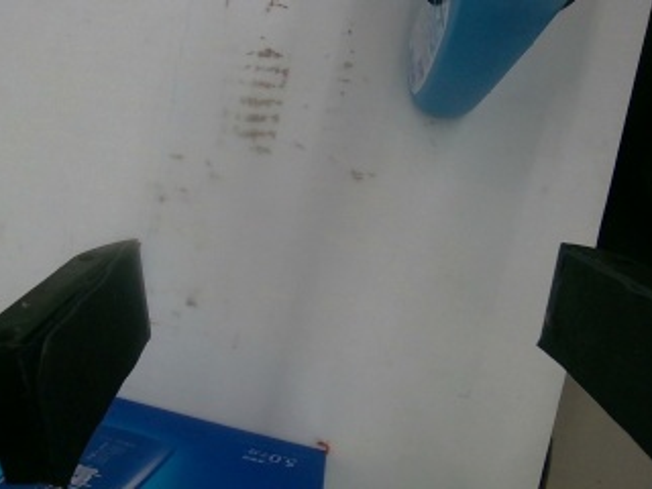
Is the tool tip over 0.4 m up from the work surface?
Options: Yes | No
No

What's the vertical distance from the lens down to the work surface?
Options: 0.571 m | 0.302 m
0.302 m

